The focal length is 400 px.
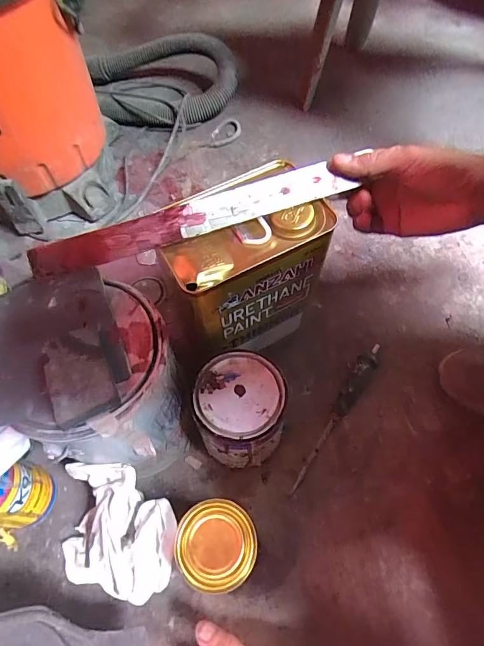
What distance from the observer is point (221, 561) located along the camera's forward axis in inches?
13.44

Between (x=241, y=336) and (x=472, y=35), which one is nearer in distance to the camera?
(x=241, y=336)

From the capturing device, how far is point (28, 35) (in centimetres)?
47.9

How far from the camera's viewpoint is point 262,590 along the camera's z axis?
433 mm

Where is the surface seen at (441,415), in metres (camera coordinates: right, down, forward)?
(0.262, 0.122, 0.521)

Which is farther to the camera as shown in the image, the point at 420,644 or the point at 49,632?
the point at 420,644

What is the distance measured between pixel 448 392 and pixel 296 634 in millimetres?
337

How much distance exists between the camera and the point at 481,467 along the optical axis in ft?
1.600

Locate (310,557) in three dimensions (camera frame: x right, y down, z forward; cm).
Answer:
(7.8, 26.6, 45.0)

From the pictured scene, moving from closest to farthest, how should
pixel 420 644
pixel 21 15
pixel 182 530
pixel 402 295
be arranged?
pixel 182 530 < pixel 420 644 < pixel 21 15 < pixel 402 295

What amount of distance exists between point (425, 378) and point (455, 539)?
194 millimetres

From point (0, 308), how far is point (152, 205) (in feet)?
1.347

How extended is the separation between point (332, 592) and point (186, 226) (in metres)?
0.416

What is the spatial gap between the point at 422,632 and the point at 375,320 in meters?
0.375

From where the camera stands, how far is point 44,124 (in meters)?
0.585

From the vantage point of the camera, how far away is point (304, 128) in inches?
30.45

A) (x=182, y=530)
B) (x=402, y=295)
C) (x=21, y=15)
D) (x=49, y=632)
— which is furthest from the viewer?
(x=402, y=295)

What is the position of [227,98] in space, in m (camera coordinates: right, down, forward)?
(-0.028, -0.444, 0.785)

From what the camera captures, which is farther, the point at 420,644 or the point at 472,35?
the point at 472,35

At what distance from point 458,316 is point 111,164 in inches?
25.76

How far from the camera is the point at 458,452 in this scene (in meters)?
0.497

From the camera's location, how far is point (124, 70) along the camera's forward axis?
80.3cm

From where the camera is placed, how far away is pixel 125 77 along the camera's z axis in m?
0.834
